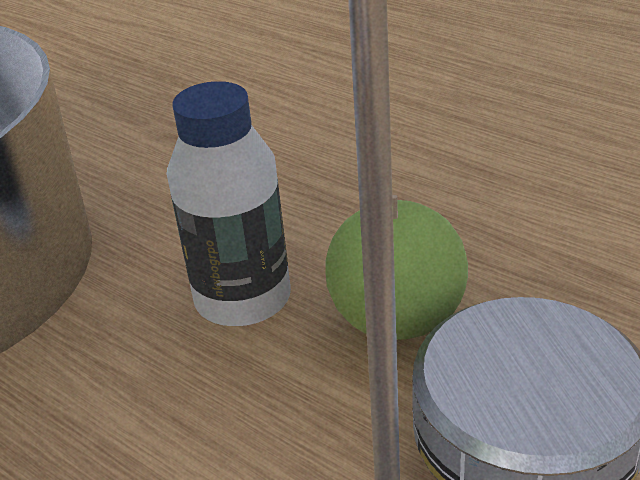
please estimate depth for the can near (527, 395)
(in centimetres) Tell me briefly.
=> 31.3 cm, roughly.
Tell me how far into the scene the surface at (22, 286) sits, measured from the camera. (in centimetres) Tell me briefly.
=> Roughly 39.4 cm.
Please tell me the depth of the surface at (343, 385) as seen from the camera. (in centimetres) Tell me briefly.
=> It's about 37.0 cm away.
